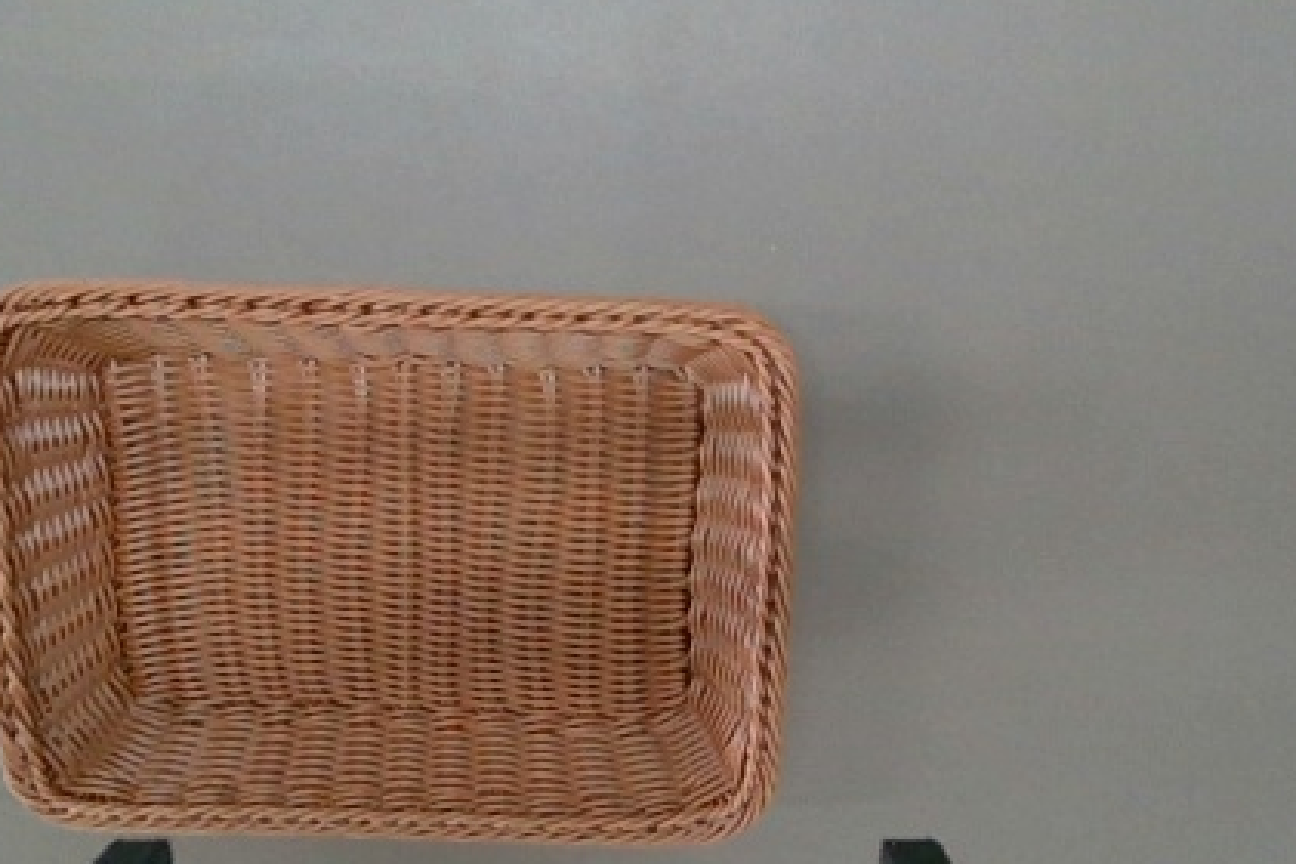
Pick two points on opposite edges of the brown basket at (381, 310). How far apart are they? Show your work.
Real size ≈ 23.9 cm
Edge pixels: (366, 835), (385, 292)
Size in pixels = √((385 - 366)² + (835 - 292)²) = 543 px
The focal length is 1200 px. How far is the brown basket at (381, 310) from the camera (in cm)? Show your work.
Depth = focal length × real size / size in pixels = 1200 × 23.9 / 543 = 52.8 cm
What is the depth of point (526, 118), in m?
0.527
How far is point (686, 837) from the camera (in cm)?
52.9
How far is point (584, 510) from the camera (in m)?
0.560
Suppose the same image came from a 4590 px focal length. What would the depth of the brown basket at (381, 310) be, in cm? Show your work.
Depth = focal length × real size / size in pixels = 4590 × 23.9 / 543 = 202.0 cm
